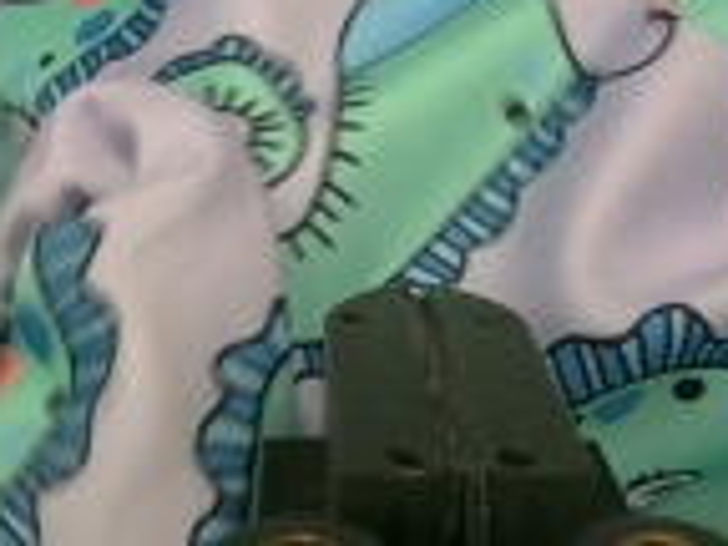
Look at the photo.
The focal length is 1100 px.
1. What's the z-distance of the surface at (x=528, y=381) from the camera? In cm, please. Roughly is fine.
approx. 9 cm
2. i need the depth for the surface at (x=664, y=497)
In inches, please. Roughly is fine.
approx. 4 in
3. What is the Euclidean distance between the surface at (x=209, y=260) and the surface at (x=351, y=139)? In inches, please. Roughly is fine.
approx. 1 in
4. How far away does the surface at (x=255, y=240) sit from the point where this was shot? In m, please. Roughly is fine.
approx. 0.15 m
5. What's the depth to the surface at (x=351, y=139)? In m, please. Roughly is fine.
approx. 0.15 m
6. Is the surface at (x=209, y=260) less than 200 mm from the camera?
yes
